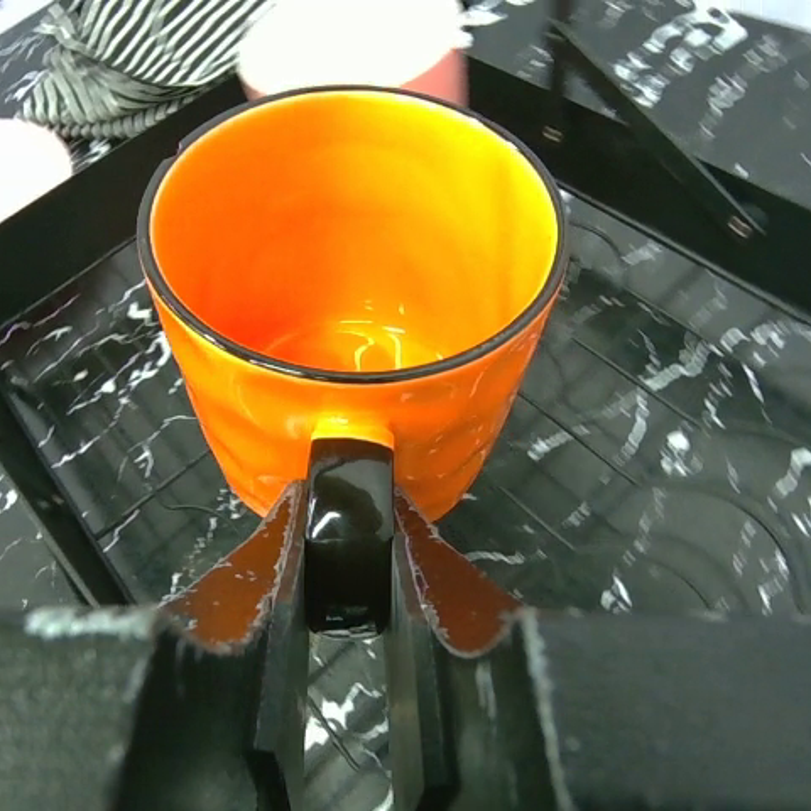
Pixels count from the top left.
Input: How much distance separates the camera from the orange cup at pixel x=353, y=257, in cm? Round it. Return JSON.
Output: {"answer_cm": 19}
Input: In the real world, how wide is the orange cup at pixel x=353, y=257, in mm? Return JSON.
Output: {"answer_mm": 73}
